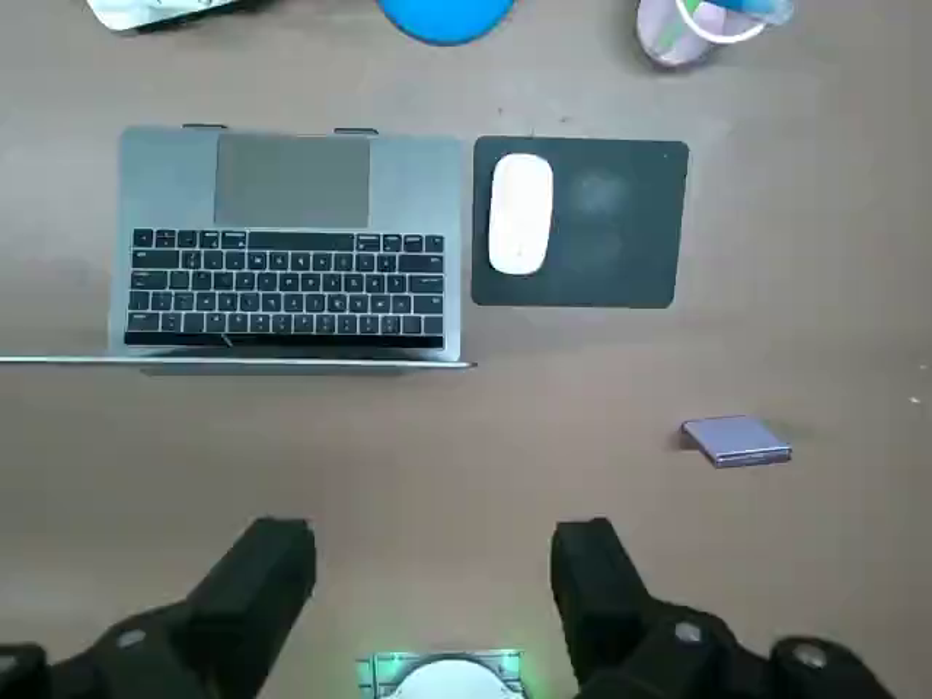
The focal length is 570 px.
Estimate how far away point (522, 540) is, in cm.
64.9
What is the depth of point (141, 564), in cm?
64.2
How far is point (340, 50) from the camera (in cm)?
51.2
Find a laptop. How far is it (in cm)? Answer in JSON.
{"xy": [291, 246], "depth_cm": 49.8}
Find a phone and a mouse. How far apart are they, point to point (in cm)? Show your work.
Phone: pixel (736, 439), depth ~ 56.2 cm
Mouse: pixel (522, 216), depth ~ 53.0 cm
Offset in the image plane ~ 30.6 cm
Depth offset = 56.2 - 53.0 = 3.2 cm
Straight-line distance = sqrt(offset in the image plane**2 + depth offset**2) = sqrt(30.6**2 + 3.2**2) = 30.8 cm
